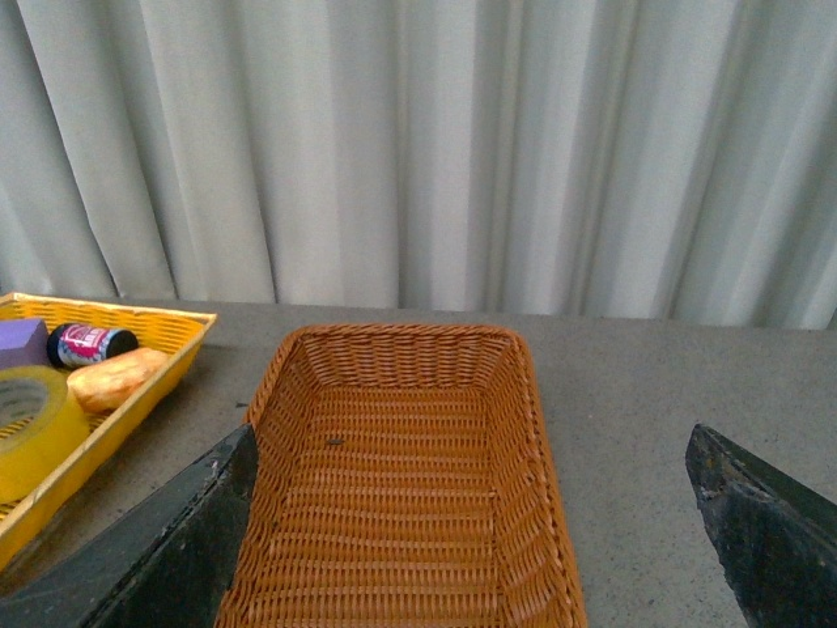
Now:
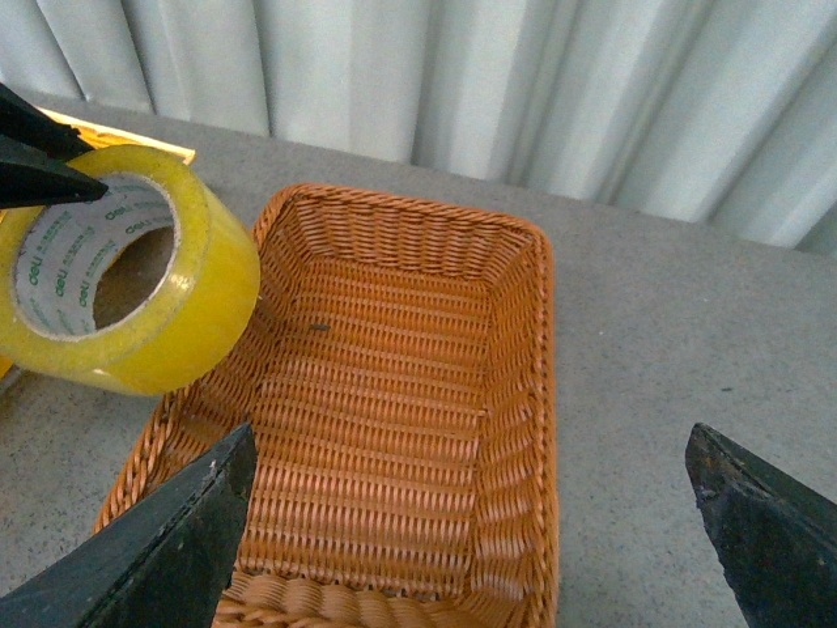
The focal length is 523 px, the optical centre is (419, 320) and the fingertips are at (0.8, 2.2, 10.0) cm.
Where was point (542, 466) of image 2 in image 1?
[551, 516]
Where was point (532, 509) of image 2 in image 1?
[550, 556]
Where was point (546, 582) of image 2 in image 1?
[573, 615]
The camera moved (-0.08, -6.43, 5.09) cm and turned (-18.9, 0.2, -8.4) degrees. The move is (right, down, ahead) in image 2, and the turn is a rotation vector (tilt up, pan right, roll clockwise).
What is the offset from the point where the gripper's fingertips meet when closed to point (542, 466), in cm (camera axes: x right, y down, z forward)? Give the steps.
Match in image 1: (551, 516)
Lens distortion: small
Corrected for the turn = (551, 516) rotated by (18.9, -0.2, 8.4) degrees = (524, 351)
Parallax in y = 351 − 466 = -115 px
Pixels from centre = 351 − 320 = 31 px
Depth = (focal length × move down − pixels from centre × move ahead) / parallax = (523 × (-6.43) − 31 × 5.09) / (-115) = (-3362.89 − 157.79) / (-115) = -3520.68 / (-115) = 30.6 cm
Right of the camera = (x − centre x) × depth / focal length = (542 − 419) × 30.6 / 523 = 7.2 cm
Down from the camera = (y − centre y) × depth / focal length = (466 − 320) × 30.6 / 523 = 8.5 cm
Offset = (right, down, depth) − fingertips = (7.2, 8.5, 30.6) − (0.8, 2.2, 10.0) = (6.4, 6.3, 20.6) cm
Between the fingers? no
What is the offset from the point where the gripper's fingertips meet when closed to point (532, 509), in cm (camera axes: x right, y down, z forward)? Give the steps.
Match in image 1: (550, 556)
Lens distortion: small
Corrected for the turn = (550, 556) rotated by (18.9, -0.2, 8.4) degrees = (516, 384)
Parallax in y = 384 − 509 = -125 px
Pixels from centre = 384 − 320 = 64 px
Depth = (focal length × move down − pixels from centre × move ahead) / parallax = (523 × (-6.43) − 64 × 5.09) / (-125) = (-3362.89 − 325.76) / (-125) = -3688.65 / (-125) = 29.5 cm
Right of the camera = (x − centre x) × depth / focal length = (532 − 419) × 29.5 / 523 = 6.4 cm
Down from the camera = (y − centre y) × depth / focal length = (509 − 320) × 29.5 / 523 = 10.7 cm
Offset = (right, down, depth) − fingertips = (6.4, 10.7, 29.5) − (0.8, 2.2, 10.0) = (5.6, 8.5, 19.5) cm
Between the fingers? no
